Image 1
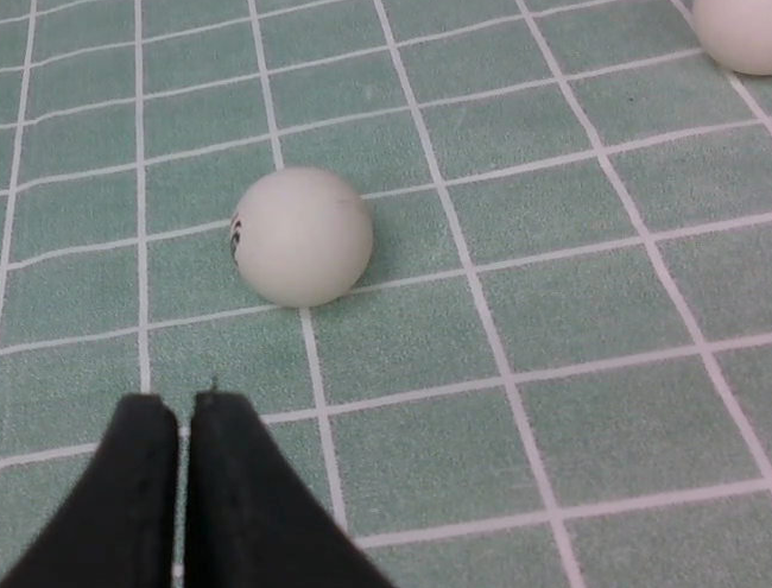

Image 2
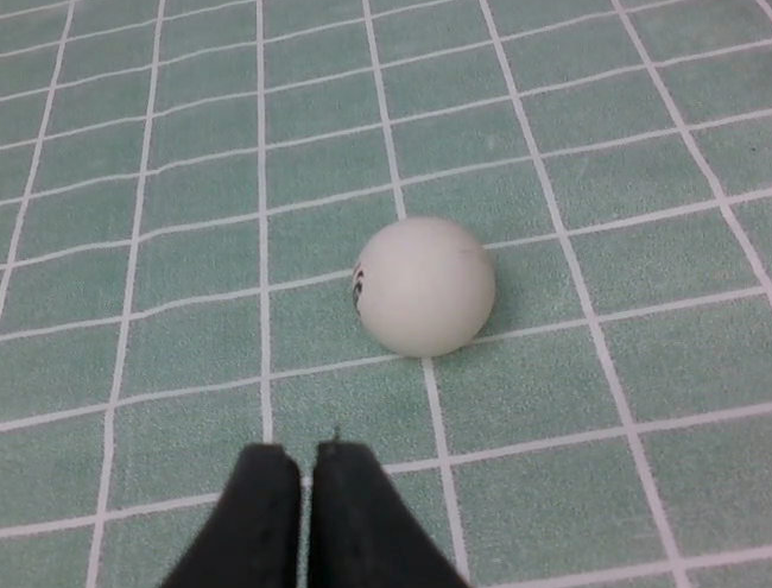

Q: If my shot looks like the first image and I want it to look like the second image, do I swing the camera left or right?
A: left
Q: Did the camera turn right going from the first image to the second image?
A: no
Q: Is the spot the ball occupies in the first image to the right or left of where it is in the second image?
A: left
